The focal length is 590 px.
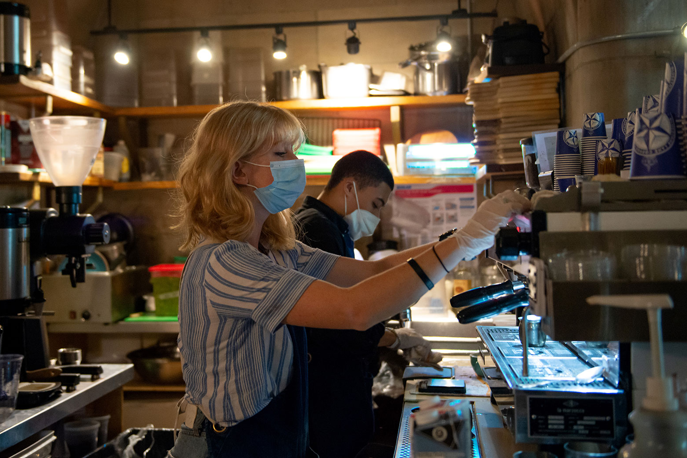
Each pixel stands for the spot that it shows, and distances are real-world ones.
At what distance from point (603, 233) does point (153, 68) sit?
3.82 metres

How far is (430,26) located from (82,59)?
2369mm

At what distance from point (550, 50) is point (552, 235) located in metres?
2.38

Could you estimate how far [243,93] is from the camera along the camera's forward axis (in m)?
4.12

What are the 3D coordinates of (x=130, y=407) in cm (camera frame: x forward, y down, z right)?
(385, 116, -139)

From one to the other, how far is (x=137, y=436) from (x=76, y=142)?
1.39 metres

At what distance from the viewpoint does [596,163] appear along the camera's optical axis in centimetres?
138

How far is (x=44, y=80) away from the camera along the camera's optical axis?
10.9 feet

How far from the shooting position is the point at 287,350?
1.53 meters

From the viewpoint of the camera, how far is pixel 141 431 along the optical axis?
279 centimetres

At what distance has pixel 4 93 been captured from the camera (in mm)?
3404

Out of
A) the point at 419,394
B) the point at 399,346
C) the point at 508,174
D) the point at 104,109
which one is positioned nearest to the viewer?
the point at 419,394

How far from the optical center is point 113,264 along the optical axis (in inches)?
152

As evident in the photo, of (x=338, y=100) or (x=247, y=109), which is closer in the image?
(x=247, y=109)

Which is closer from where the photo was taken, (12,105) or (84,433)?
(84,433)

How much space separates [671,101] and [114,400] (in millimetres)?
2485

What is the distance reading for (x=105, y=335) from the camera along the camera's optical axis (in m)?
4.16

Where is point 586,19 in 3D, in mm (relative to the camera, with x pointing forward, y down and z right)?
(2480, -874, 1015)

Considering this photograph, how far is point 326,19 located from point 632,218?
3633 millimetres

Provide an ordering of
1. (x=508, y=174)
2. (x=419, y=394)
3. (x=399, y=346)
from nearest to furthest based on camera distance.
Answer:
(x=419, y=394), (x=399, y=346), (x=508, y=174)

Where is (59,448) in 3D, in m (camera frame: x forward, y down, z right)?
(2.24, 0.83, -1.08)

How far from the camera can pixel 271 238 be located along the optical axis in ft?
5.74
